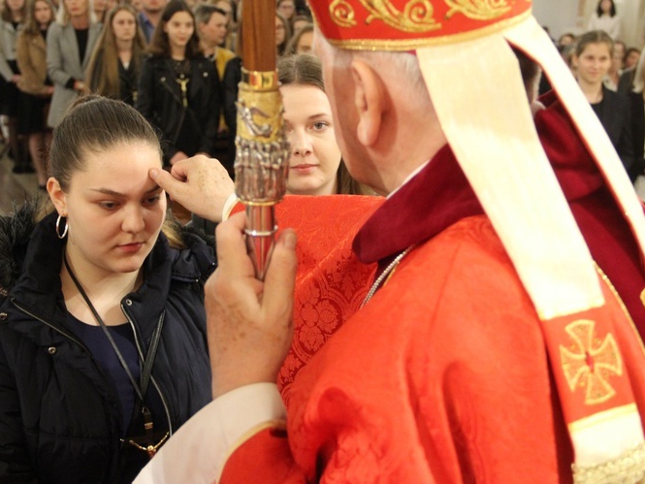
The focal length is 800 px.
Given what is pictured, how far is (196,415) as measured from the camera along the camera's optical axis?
52.0 inches

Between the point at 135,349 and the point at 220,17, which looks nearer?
the point at 135,349

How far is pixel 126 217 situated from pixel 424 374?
1.26 metres

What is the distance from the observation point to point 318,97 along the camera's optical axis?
276 cm

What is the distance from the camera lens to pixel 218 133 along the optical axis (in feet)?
19.6

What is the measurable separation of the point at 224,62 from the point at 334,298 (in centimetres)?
453

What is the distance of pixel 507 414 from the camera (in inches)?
42.2

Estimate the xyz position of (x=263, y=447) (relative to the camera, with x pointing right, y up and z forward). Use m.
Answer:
(-0.09, -0.32, 1.23)

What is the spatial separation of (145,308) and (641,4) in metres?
9.77

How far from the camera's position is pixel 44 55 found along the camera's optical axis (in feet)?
23.9

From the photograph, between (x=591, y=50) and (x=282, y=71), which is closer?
(x=282, y=71)

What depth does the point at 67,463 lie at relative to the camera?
80.1 inches

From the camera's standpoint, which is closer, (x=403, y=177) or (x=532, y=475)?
(x=532, y=475)

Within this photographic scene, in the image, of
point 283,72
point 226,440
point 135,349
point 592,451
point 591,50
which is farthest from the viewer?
point 591,50

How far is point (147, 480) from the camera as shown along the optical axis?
142 cm

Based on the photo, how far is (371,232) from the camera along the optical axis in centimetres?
130

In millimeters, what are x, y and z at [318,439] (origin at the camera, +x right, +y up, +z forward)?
(-6, -283, 1151)

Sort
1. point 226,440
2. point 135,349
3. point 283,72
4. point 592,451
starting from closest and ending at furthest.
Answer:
1. point 592,451
2. point 226,440
3. point 135,349
4. point 283,72

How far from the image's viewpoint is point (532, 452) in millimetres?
1079

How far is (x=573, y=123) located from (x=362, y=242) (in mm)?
379

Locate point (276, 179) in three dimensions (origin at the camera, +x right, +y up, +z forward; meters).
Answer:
(-0.07, 0.09, 1.19)

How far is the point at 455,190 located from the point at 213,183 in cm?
98

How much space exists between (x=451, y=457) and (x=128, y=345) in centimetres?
130
